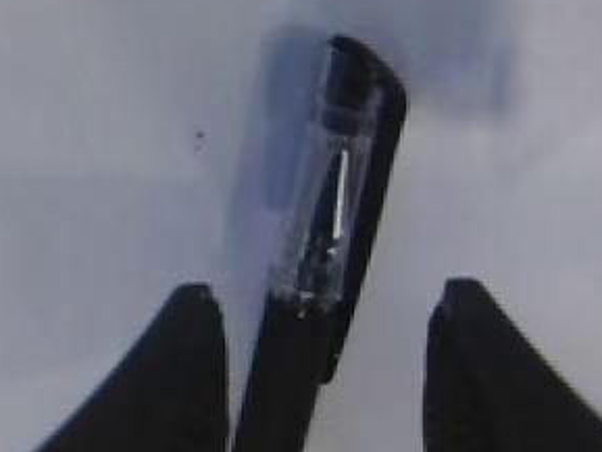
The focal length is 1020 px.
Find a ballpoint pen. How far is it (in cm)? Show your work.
Pixel: (357, 117)
Opposite edges: (258, 331), (341, 351)
Size in pixels = sqrt((341 - 258)^2 + (351 - 331)^2) = 85 px
Real size: about 1.2 cm
Distance from the camera = focal length * real size / size in pixels = 1020 * 1.2 / 85 = 14.4 cm
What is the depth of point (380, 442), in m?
0.16
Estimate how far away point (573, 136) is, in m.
0.15
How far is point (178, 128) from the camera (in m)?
0.14
